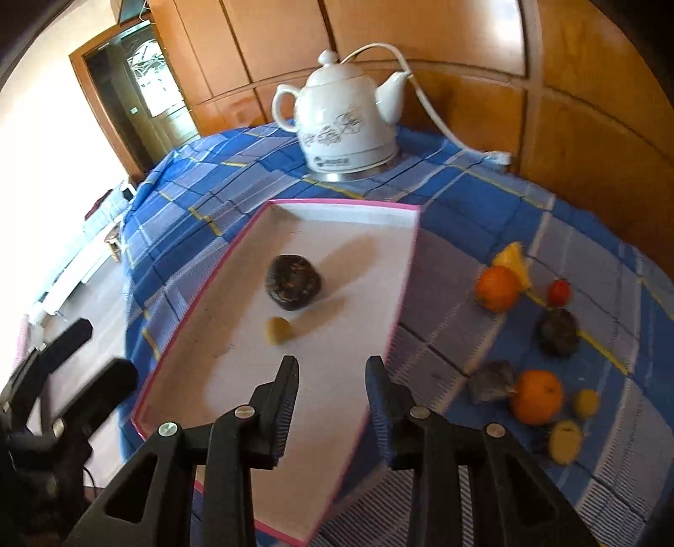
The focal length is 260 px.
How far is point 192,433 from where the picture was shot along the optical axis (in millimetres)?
67

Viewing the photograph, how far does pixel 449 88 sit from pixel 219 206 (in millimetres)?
425

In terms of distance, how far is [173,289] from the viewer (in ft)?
0.901

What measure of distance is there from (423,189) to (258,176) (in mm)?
283

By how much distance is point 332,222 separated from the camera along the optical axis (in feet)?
0.957

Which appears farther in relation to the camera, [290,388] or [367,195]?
[367,195]

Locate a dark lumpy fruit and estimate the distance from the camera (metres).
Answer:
[293, 283], 0.217 metres

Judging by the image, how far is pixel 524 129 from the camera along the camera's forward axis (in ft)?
0.816

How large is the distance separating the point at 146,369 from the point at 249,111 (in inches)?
34.72

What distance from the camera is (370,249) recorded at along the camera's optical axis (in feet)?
0.834

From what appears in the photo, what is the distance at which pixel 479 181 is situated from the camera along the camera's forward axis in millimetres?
295

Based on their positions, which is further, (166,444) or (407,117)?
(407,117)

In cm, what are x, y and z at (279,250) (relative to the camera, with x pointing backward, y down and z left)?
(-28.5, -4.9, 5.8)

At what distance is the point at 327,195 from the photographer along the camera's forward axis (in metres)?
0.337

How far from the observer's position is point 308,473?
0.147 metres

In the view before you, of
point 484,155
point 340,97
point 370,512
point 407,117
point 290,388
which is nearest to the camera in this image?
point 290,388

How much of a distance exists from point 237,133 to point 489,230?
803 millimetres

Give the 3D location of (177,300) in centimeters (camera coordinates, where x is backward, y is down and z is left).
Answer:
(-26.8, 0.8, 18.2)

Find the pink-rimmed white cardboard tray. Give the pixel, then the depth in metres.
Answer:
(365, 294), 0.224 metres
